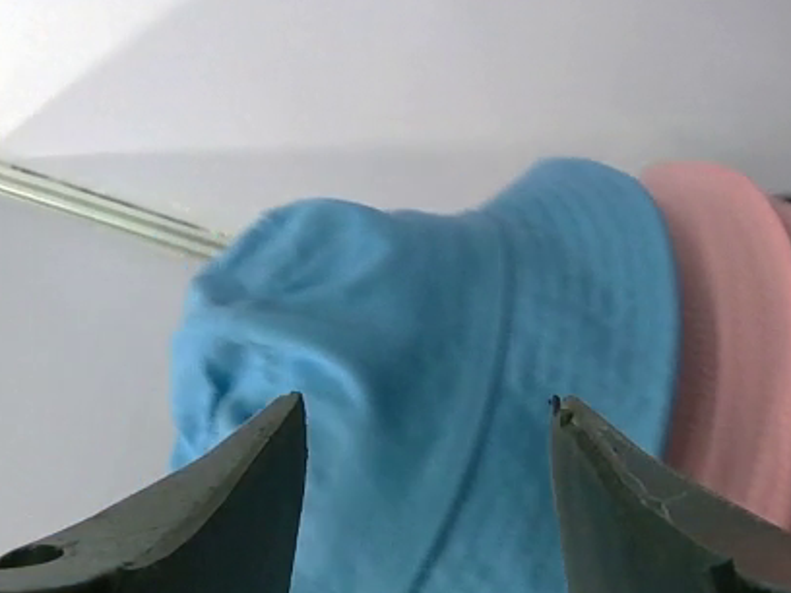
The estimated depth of the blue hat @ x=425, y=332 from the camera is 22.7 centimetres.
Measured sideways from the fingers, the position of the pink hat @ x=770, y=429 is 9.6 centimetres to the right.
In the gripper's forward direction, the gap from the tips to the pink hat @ x=770, y=429 measures 3.2 centimetres.
Taken left-right from the claw, the blue hat @ x=425, y=332 is located 0.1 centimetres to the left.
